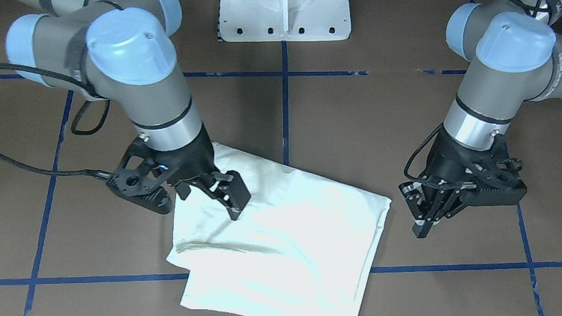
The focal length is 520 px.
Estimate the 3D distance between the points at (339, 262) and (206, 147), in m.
0.289
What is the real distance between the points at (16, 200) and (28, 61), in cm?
39.0
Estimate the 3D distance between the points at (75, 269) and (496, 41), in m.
0.692
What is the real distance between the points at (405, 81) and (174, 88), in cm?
56.6
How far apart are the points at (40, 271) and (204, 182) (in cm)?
33.9
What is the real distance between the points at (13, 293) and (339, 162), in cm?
56.4
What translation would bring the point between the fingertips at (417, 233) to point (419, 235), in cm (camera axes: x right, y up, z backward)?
-0.1, -0.3, 1.5
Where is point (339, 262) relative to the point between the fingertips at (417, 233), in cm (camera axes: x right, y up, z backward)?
-11.8, -4.8, -2.8
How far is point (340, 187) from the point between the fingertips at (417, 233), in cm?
16.0
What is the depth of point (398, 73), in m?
1.014
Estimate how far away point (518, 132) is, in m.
0.967
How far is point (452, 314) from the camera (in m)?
0.817
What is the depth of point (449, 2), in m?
1.096
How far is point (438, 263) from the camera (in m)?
0.851
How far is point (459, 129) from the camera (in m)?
0.639
